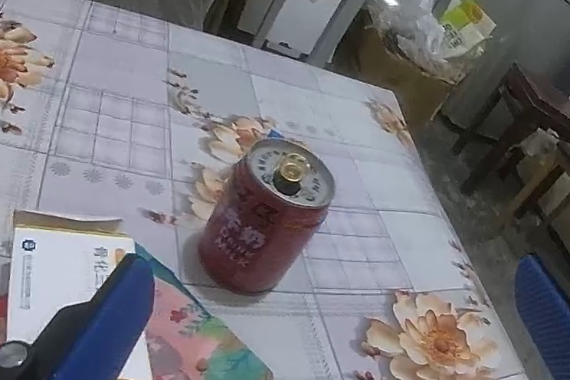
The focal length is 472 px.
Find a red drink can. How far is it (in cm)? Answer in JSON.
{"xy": [266, 226], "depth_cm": 26.8}
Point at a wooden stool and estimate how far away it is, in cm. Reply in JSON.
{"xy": [533, 119], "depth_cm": 149.0}
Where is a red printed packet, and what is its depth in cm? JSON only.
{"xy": [196, 372], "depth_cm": 22.7}
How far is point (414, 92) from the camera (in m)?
1.643
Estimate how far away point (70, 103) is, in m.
0.359
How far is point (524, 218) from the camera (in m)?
1.764
